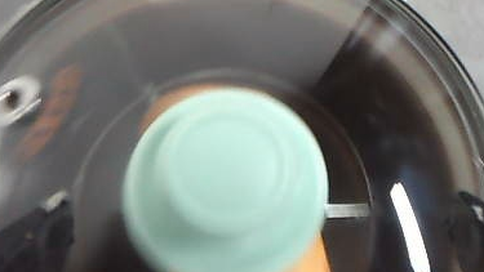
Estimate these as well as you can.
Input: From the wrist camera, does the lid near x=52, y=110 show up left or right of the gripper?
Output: left
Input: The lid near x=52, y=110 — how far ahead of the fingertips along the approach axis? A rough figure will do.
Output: The lid near x=52, y=110: 6 centimetres.
